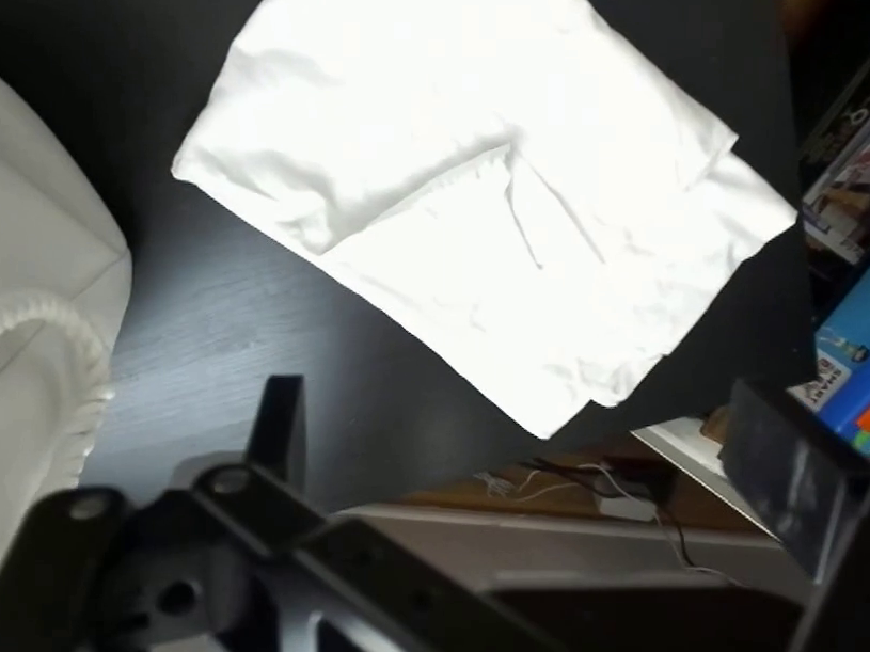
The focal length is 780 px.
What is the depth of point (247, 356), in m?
0.610
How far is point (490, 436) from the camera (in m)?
0.643
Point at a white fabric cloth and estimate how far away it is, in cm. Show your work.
Location: (452, 141)
Endpoints: (263, 1), (699, 316)
Apparent size = sqrt((699 - 263)^2 + (316 - 1)^2) = 538 px
Actual size ≈ 38.3 cm
Distance from the camera = focal length * actual size / apparent size = 780 * 38.3 / 538 = 55.5 cm
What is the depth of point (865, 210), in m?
0.867
